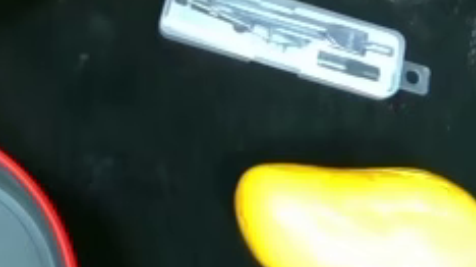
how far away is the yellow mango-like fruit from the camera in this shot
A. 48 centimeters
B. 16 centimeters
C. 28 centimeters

C

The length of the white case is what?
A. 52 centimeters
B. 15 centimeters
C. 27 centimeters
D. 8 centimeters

B

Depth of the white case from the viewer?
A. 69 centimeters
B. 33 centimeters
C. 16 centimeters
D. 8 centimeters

B

